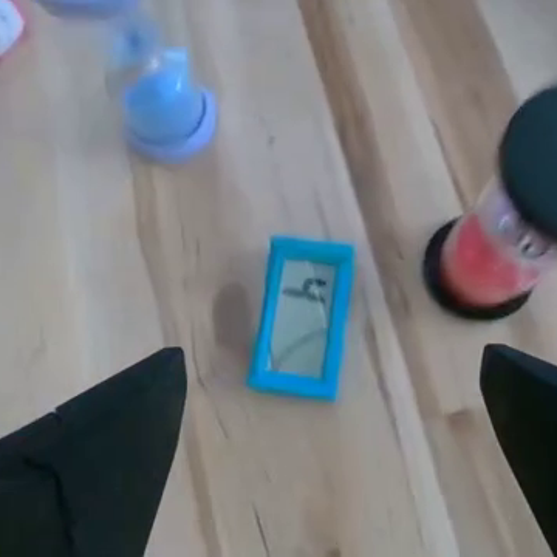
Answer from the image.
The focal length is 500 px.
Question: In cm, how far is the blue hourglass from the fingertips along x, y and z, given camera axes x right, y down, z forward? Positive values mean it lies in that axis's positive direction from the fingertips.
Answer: (-6.6, -9.2, 9.8)

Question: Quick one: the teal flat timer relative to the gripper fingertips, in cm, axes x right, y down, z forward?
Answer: (-0.9, 0.5, 9.1)

